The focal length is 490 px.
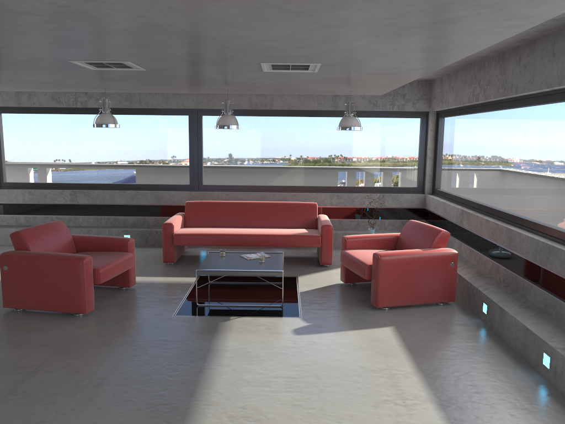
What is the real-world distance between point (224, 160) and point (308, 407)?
6073 millimetres

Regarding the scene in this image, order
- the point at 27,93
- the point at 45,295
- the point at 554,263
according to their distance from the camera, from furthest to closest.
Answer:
the point at 27,93
the point at 45,295
the point at 554,263

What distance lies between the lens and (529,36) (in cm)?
493

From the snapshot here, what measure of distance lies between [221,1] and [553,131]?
158 inches

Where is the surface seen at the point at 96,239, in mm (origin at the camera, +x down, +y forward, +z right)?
(349, 6245, -2377)

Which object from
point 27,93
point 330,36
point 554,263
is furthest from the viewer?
point 27,93

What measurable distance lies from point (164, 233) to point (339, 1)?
18.2 ft

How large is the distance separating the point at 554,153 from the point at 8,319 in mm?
5995

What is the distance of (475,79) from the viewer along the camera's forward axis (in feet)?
21.9

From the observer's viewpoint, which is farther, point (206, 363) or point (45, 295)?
point (45, 295)

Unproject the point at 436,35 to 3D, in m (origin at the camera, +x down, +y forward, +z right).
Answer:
(-1.18, 3.27, 1.03)

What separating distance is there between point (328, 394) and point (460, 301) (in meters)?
2.88

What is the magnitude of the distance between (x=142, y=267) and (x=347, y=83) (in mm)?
4025

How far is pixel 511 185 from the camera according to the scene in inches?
235

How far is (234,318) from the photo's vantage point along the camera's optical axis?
17.6ft

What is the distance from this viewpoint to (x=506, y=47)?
216 inches

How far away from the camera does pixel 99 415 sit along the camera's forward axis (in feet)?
11.3

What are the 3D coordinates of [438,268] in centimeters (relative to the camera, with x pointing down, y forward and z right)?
(65, 571, 182)

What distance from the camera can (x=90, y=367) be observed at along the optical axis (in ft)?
13.7

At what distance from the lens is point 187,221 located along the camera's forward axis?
816 cm

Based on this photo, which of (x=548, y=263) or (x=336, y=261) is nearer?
(x=548, y=263)

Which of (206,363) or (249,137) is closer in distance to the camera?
(206,363)

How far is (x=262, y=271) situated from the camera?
5.67 meters
